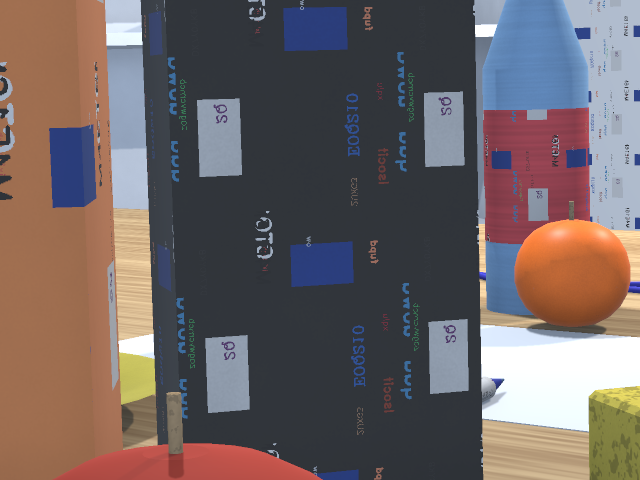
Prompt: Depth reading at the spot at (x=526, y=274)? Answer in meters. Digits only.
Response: 0.853

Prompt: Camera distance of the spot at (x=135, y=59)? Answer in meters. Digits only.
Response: 2.098

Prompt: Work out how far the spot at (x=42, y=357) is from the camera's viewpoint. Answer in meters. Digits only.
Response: 0.470

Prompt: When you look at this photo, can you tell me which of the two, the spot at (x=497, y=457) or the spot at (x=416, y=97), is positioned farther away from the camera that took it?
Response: spot at (x=497, y=457)

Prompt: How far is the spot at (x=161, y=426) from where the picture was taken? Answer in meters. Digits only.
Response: 0.472

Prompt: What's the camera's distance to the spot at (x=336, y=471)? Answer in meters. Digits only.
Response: 0.458

